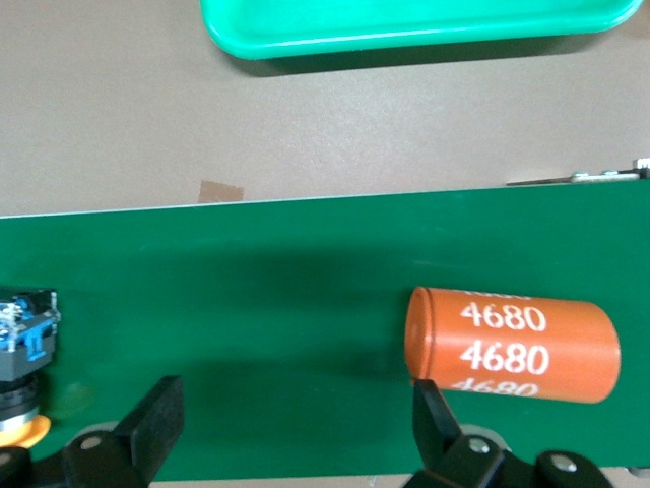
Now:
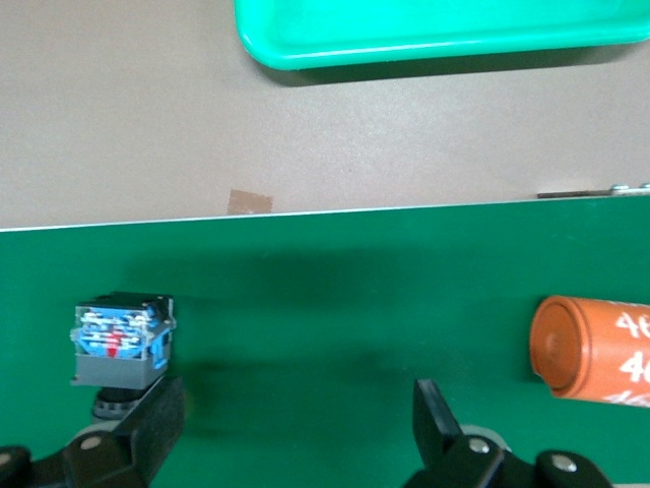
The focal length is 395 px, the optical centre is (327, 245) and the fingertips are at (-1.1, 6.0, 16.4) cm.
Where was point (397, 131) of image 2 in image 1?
[367, 121]
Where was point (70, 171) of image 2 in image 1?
[40, 162]
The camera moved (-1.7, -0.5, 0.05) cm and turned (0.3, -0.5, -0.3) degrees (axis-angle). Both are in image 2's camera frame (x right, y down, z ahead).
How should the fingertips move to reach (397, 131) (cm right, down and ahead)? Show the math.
Match in image 1: (367, 121)
Lens distortion: small
With the camera's turn undone = (367, 121) rotated by (-0.3, 0.5, 0.3) degrees = (371, 123)
Shift in x = 371 - 397 = -26 px
Pixels from centre = 371 - 327 = 44 px
Depth = (focal length * move right - pixels from centre * move ahead) / shift = (395 * (-1.7) - 44 * 0.05) / (-26) = (-671.5 - 2.2) / (-26) = -673.7 / (-26) = 25.9 cm
Right of the camera = (x - centre x) * depth / focal length = (397 - 327) * 25.9 / 395 = 4.6 cm
Down from the camera = (y - centre y) * depth / focal length = (131 - 245) * 25.9 / 395 = -7.5 cm
Offset = (right, down, depth) - fingertips = (4.6, -7.5, 25.9) - (-1.1, 6.0, 16.4) = (5.7, -13.5, 9.5) cm
Between the fingers? no
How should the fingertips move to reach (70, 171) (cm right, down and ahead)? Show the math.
Match in image 1: (40, 162)
Lens distortion: small
With the camera's turn undone = (40, 162) rotated by (-0.3, 0.5, 0.3) degrees = (46, 163)
Shift in x = 46 - 70 = -24 px
Pixels from centre = 46 - 327 = -281 px
Depth = (focal length * move right - pixels from centre * move ahead) / shift = (395 * (-1.7) - (-281) * 0.05) / (-24) = (-671.5 - (-14.05)) / (-24) = -657.45 / (-24) = 27.4 cm
Right of the camera ≈ -18.1 cm
Down from the camera ≈ -5.2 cm
Offset = (right, down, depth) - fingertips = (-18.1, -5.2, 27.4) - (-1.1, 6.0, 16.4) = (-17.0, -11.2, 11.0) cm
Between the fingers? no
